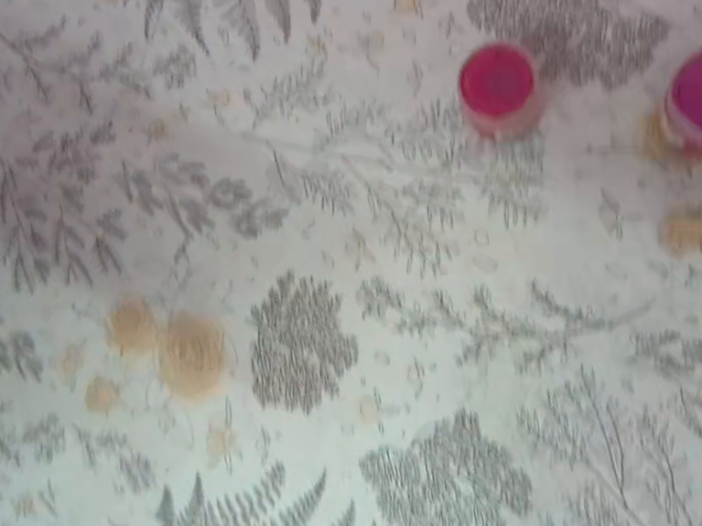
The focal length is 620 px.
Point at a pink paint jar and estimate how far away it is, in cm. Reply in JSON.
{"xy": [496, 83], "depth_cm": 25.8}
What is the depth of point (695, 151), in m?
0.263
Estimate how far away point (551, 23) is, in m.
0.283
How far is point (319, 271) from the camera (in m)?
0.291
